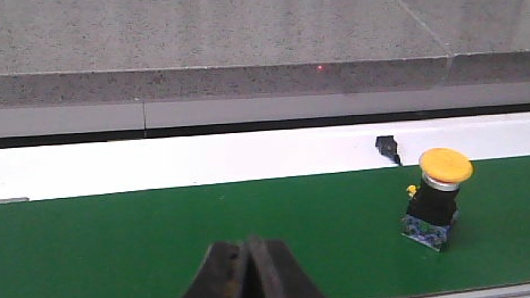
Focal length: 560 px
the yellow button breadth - 0.037 m.
